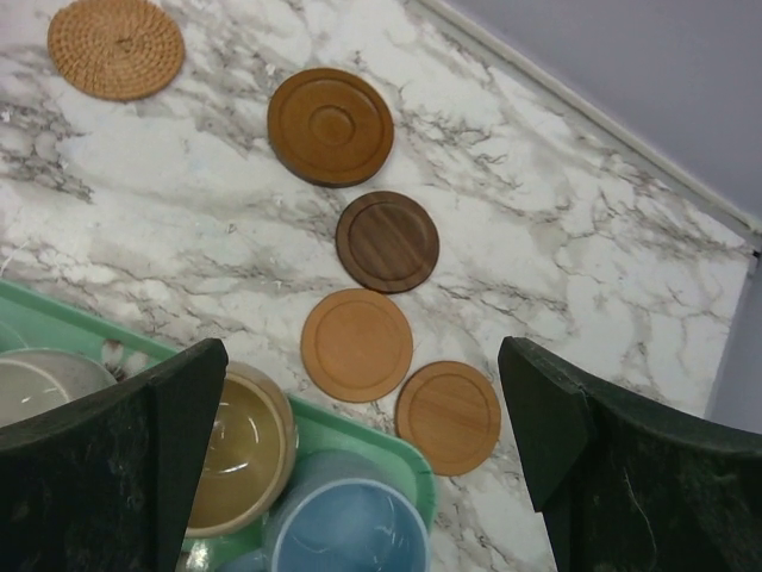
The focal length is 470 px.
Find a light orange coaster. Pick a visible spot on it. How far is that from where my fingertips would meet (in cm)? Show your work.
Where the fingertips would meet: pixel (361, 345), depth ~ 14.9 cm
Light orange coaster: pixel (448, 408), depth ~ 37.9 cm
Ahead = object depth - fingertip depth = 37.9 - 14.9 = 23.0 cm
Right of the fingertips ~ 5.9 cm
Down from the fingertips ~ 7.9 cm
Total distance = sqrt(ahead**2 + right**2 + down**2) = sqrt(23.0**2 + 5.9**2 + 7.9**2) = 25.0 cm
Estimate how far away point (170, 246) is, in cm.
35.9
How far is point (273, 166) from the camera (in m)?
0.39
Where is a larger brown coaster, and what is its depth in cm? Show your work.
Location: (329, 122)
Edge pixels: (268, 127), (392, 127)
Span in pixels = 392 - 268 = 124 px
Physical span ~ 10.7 cm
Distance from the camera = focal length * physical span / span in pixels = 470 * 10.7 / 124 = 40.6 cm
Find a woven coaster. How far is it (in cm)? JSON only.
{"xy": [117, 50], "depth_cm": 37.6}
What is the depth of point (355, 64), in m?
0.43
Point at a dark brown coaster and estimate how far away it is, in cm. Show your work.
Location: (387, 238)
Edge pixels: (341, 219), (434, 265)
Span in pixels = sqrt((434 - 341)**2 + (265 - 219)**2) = 104 px
Physical span ~ 8.7 cm
Distance from the camera = focal length * physical span / span in pixels = 470 * 8.7 / 104 = 39.3 cm
